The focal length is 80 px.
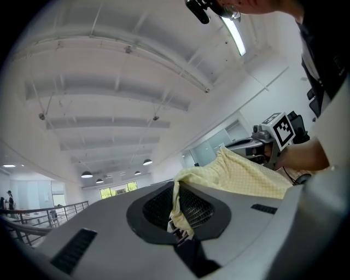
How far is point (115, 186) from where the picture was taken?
205.33 inches

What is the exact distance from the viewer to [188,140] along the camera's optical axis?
3824mm

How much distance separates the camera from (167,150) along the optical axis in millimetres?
4949

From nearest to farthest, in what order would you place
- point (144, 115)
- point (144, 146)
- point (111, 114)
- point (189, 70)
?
point (189, 70), point (111, 114), point (144, 115), point (144, 146)

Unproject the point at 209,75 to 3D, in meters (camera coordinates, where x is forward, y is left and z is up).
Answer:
(2.275, -1.183, 2.225)

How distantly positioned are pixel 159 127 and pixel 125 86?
248.5 centimetres

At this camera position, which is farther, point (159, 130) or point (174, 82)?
point (159, 130)

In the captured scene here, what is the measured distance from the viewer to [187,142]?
3.869 metres

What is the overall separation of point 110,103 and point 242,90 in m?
4.377

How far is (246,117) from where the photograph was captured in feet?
9.304

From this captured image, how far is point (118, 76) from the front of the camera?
156.9 centimetres

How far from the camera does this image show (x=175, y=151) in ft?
14.713

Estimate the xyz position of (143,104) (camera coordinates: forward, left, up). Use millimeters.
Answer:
(2813, 1166, 1313)

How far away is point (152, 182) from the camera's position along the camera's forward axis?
20.514ft

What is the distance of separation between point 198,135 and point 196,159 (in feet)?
8.860

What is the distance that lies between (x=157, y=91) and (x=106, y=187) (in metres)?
7.223

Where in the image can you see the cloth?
[240,176]

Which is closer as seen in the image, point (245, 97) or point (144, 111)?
point (245, 97)
